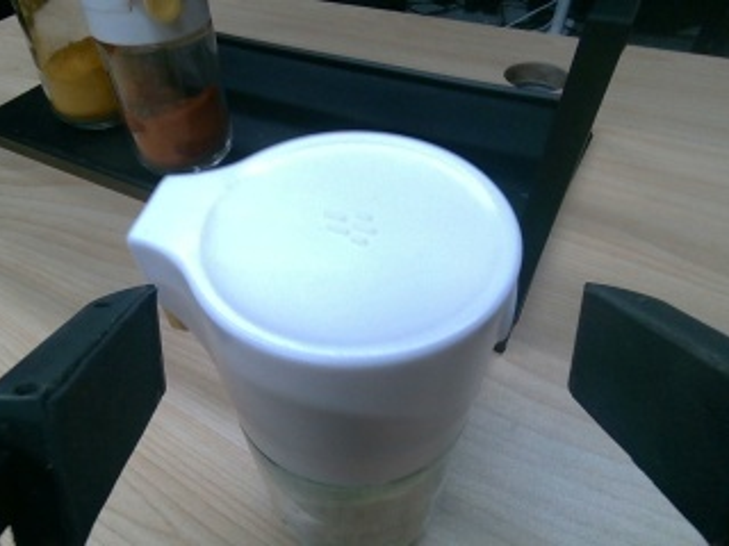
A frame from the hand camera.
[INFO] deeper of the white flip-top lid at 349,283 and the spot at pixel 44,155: spot at pixel 44,155
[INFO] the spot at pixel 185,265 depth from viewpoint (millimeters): 82
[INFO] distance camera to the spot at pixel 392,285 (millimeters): 79
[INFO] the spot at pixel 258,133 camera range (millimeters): 322
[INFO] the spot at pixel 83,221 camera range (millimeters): 282
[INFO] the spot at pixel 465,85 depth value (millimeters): 356
